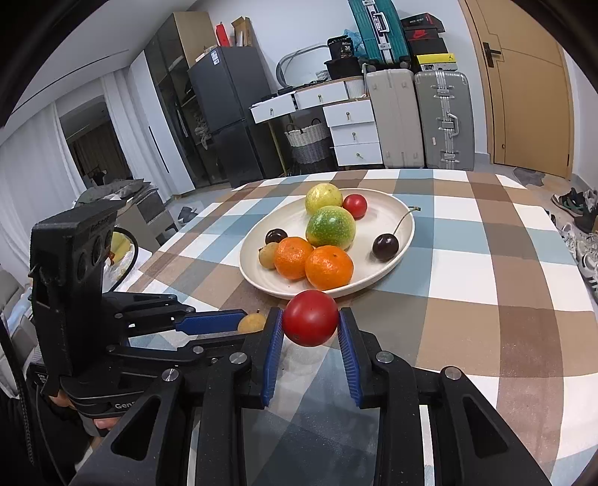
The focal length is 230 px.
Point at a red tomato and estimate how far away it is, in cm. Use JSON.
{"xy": [310, 318], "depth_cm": 11.4}
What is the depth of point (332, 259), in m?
0.21
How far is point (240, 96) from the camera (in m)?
1.82
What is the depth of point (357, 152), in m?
1.70
